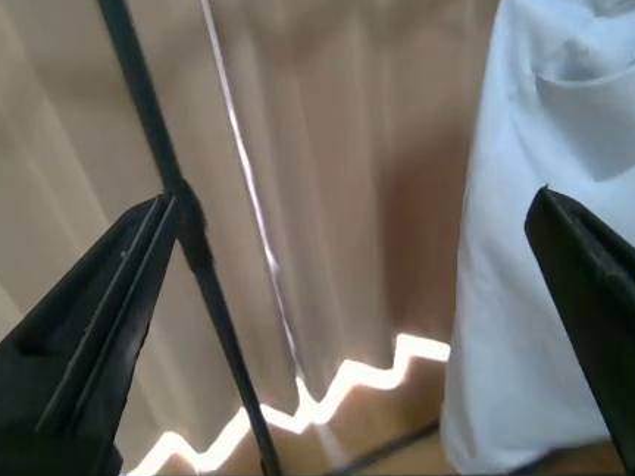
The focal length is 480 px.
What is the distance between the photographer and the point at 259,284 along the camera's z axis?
2.433ft

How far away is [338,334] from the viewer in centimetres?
89.6

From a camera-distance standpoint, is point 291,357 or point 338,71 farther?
point 291,357

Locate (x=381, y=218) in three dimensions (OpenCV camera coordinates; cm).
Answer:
(10.4, -3.3, 77.7)

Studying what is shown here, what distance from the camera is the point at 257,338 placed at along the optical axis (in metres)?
0.82

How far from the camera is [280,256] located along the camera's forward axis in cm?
71.5

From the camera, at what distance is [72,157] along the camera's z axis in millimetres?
539

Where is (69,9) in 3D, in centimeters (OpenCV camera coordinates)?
(-24.7, -22.8, 46.7)

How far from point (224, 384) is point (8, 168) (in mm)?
539

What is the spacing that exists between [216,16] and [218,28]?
0.01 m

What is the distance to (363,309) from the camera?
892mm

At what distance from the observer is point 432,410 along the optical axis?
1.02 m

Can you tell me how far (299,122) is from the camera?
2.001 feet

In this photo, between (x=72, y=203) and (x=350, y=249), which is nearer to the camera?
(x=72, y=203)

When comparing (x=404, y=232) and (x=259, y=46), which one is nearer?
(x=259, y=46)

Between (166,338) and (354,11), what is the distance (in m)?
0.55

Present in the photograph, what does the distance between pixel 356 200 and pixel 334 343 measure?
1.017 feet

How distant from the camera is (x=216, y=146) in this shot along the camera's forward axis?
58.2cm

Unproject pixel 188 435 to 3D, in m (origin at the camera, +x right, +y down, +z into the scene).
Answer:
(-0.242, 0.373, 0.902)

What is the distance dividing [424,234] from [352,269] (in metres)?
0.14

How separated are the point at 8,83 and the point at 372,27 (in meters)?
0.41
